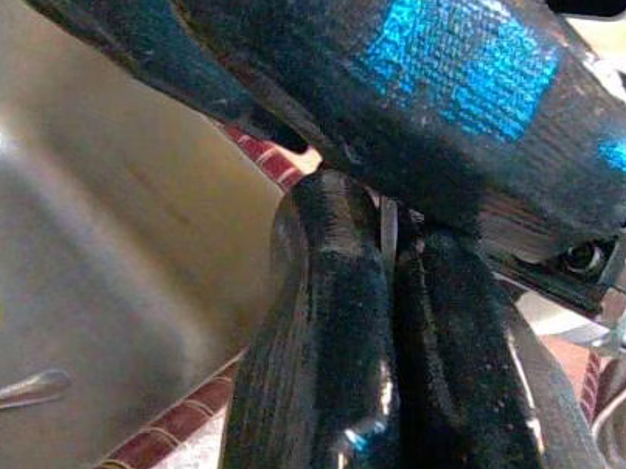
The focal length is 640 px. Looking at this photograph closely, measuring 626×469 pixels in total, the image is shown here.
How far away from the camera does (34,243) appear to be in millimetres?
465

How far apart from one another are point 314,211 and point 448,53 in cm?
3.1

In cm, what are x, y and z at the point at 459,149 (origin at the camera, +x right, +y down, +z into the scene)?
(1.5, -0.9, 6.5)

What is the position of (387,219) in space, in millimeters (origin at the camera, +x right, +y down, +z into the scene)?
(9, -2, 79)

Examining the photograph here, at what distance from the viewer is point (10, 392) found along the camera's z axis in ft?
1.255

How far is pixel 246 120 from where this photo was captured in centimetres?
11.8

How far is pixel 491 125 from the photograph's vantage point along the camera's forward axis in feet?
0.211

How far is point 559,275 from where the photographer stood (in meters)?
0.120

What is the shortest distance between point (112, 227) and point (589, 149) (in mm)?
451

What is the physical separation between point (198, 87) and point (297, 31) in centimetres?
6.1

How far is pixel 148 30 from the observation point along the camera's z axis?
0.349 ft

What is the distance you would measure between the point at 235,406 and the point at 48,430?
0.362m

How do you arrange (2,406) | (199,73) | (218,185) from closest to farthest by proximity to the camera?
1. (199,73)
2. (2,406)
3. (218,185)

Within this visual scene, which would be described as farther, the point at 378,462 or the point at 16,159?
the point at 16,159

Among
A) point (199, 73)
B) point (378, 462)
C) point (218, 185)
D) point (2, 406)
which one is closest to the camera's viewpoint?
point (378, 462)

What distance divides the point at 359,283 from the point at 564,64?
0.106 ft

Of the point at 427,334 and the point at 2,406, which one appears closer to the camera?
the point at 427,334

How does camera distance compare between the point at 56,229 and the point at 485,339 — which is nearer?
the point at 485,339

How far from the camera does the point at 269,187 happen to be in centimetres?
42.4

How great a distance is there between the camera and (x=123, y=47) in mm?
108

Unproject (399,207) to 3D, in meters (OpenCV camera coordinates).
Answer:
(0.011, -0.004, 0.080)

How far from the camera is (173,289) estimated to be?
0.476 metres
